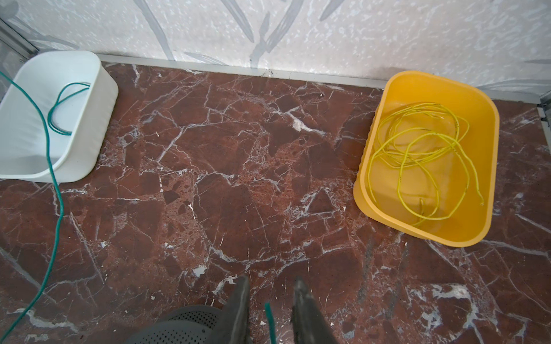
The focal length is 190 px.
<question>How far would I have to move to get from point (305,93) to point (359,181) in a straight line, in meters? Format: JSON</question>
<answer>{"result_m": 0.21}</answer>
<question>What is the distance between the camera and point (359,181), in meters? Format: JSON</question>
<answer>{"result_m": 0.27}</answer>
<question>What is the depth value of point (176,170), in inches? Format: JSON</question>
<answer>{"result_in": 14}</answer>
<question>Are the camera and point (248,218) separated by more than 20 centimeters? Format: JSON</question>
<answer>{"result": true}</answer>
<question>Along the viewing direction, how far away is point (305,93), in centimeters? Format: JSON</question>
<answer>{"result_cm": 40}</answer>
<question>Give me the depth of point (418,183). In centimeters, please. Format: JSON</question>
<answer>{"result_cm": 32}</answer>
